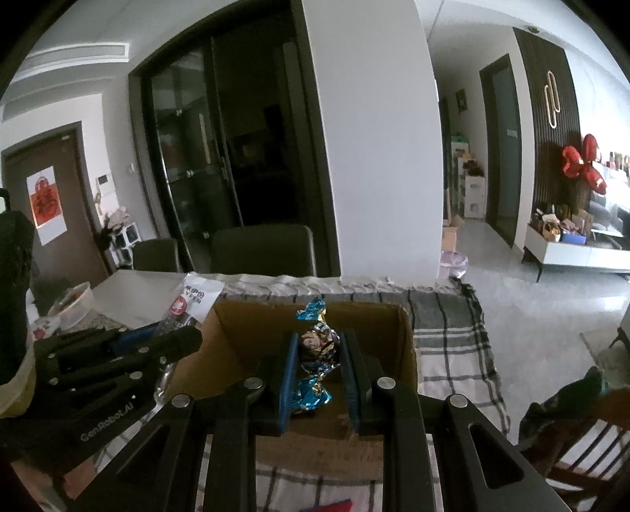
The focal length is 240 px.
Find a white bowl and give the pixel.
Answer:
[75, 307]

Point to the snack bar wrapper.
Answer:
[193,303]

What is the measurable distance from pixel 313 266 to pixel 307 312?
1.706ft

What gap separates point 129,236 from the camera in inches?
66.13

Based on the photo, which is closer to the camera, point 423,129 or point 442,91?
point 423,129

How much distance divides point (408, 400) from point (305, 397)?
0.06m

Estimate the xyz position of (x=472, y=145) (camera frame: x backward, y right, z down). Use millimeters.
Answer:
(-2710, 2269, -1867)

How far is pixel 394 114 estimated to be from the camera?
0.95 meters

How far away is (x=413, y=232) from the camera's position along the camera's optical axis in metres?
1.23

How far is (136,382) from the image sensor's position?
7.5 cm

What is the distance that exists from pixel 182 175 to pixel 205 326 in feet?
5.75

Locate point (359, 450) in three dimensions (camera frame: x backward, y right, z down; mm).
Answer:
(-124, 26, 115)

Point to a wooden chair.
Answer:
(583, 445)

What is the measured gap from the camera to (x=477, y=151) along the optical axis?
102.62 inches

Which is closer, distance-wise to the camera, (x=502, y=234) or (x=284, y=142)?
(x=284, y=142)

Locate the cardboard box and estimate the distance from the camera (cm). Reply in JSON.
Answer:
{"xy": [252, 327], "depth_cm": 28.6}

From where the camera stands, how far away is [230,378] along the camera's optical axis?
30.2 centimetres

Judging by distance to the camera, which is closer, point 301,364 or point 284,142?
point 301,364

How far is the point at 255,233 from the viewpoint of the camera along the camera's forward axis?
69.7 centimetres

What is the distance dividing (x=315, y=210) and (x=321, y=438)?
1385 millimetres

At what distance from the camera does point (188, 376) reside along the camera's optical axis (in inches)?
8.82
